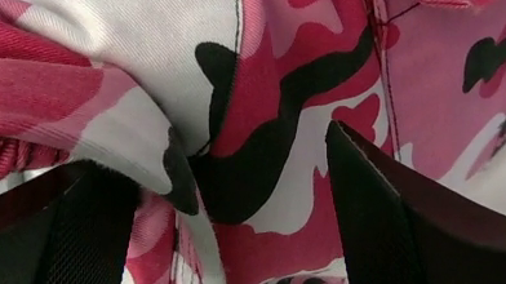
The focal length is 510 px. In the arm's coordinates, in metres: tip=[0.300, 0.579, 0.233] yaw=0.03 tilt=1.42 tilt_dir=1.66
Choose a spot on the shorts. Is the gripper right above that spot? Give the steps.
Shorts: at (300, 14)
Spot straight below the gripper: (236, 127)
Error right in the picture ~ 0.023 m
Error up in the picture ~ 0.031 m
Picture right, in the arm's axes = (cos(yaw), sin(yaw)) = (cos(0.03), sin(0.03)) = (1.000, 0.030)
Picture up, in the arm's axes = (-sin(yaw), cos(yaw)) = (-0.030, 1.000)
Move = error right * picture right + error up * picture up = 0.023 * (1.000, 0.030) + 0.031 * (-0.030, 1.000) = (0.022, 0.032) m
Goal = tip + move = (0.300, 0.579) + (0.022, 0.032) = (0.322, 0.611) m
Length of the move = sqrt(0.022**2 + 0.032**2) = 0.039 m
Lined up (within 0.02 m)? 0.039 >= 0.02, so no
